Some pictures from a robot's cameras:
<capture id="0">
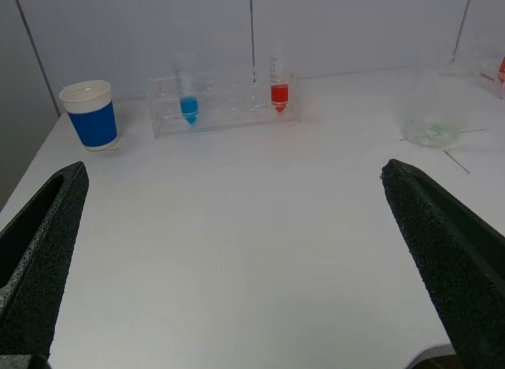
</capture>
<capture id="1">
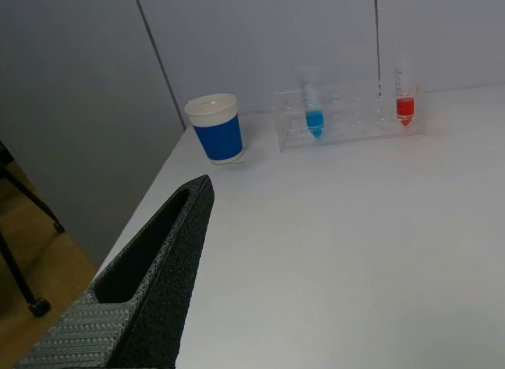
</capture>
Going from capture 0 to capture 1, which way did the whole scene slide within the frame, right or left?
Right
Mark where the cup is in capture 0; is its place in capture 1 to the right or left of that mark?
Right
